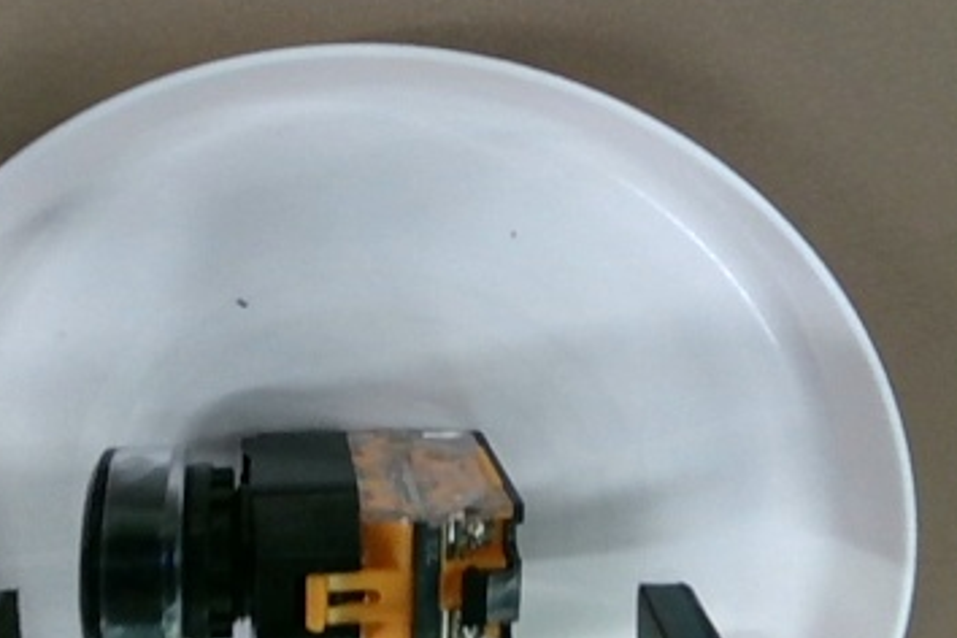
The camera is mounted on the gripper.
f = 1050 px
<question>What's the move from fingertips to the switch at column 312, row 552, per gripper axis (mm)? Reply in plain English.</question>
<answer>2mm to the left, 11mm up and 5mm back to get there.</answer>
